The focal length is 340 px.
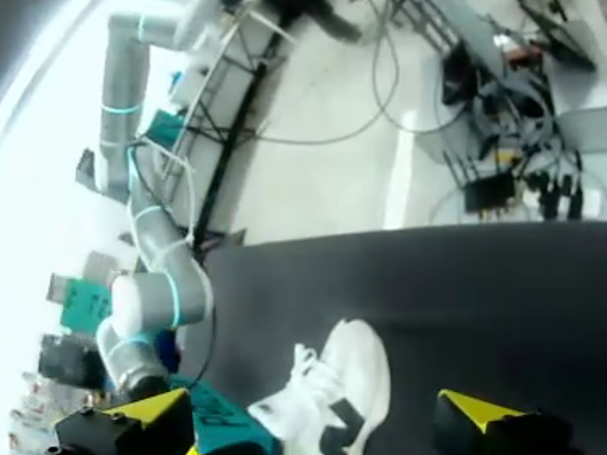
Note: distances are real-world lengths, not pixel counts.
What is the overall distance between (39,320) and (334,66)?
3.403 meters

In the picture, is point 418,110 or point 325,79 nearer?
point 418,110

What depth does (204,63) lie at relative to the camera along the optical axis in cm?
314.0

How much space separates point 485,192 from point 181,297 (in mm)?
1041

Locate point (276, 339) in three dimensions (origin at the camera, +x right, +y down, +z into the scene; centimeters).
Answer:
(-5.5, 22.4, 65.6)

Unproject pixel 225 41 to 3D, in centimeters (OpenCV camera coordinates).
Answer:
(-85.8, -206.4, 327.7)

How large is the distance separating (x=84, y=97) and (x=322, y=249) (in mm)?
3283

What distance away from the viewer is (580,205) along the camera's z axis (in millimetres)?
774

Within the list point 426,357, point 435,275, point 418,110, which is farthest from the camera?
point 418,110

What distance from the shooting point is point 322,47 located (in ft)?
9.899

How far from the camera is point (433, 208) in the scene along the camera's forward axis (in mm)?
1343

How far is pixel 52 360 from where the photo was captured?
1.991 m

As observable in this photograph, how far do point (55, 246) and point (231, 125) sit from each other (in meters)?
2.269

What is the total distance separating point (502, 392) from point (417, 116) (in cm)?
109.9

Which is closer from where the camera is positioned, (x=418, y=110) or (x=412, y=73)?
(x=418, y=110)

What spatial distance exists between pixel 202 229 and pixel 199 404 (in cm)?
281.9

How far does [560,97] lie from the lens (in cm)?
75.0

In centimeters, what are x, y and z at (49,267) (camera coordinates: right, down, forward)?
(-229.1, 27.6, 243.0)

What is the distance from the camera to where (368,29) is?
8.128 ft

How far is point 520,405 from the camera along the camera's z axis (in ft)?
0.904

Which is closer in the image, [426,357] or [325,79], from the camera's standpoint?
[426,357]

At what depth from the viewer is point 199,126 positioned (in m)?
3.476

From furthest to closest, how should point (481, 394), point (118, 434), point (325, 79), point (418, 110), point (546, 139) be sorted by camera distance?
point (325, 79)
point (418, 110)
point (546, 139)
point (481, 394)
point (118, 434)
